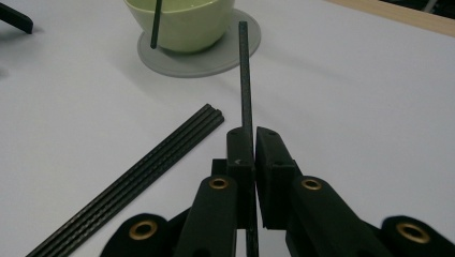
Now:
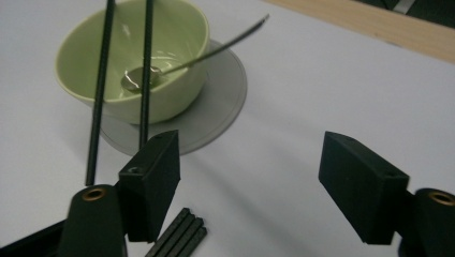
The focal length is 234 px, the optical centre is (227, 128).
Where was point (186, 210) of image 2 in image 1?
[208, 105]
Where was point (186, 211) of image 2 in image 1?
[208, 105]
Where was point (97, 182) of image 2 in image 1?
[139, 90]
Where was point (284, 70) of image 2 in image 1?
[291, 28]
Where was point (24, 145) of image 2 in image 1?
[82, 68]
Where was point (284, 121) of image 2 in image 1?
[289, 59]
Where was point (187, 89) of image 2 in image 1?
[217, 18]
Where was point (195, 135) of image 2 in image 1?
[218, 63]
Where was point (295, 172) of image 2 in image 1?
[295, 89]
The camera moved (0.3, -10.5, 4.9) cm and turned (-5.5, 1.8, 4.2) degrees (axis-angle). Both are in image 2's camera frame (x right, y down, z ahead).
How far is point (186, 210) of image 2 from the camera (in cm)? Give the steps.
Match in image 1: (208, 105)
Lens distortion: small
Without the rotation = (208, 105) rotated by (5.5, -1.8, -4.2) degrees = (198, 84)
Parallax in y = 84 - 210 = -126 px
Pixels from centre = 84 - 128 = -44 px
Depth = (focal length * move down - pixels from centre * move ahead) / parallax = (234 * (-10.5) - (-44) * 4.9) / (-126) = (-2457 - (-215.6)) / (-126) = -2241.4 / (-126) = 17.8 cm
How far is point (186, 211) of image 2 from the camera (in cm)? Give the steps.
Match in image 1: (208, 105)
Lens distortion: small
Without the rotation = (208, 105) rotated by (5.5, -1.8, -4.2) degrees = (198, 84)
Parallax in y = 84 - 211 = -127 px
Pixels from centre = 84 - 128 = -44 px
Depth = (focal length * move down - pixels from centre * move ahead) / parallax = (234 * (-10.5) - (-44) * 4.9) / (-127) = (-2457 - (-215.6)) / (-127) = -2241.4 / (-127) = 17.6 cm
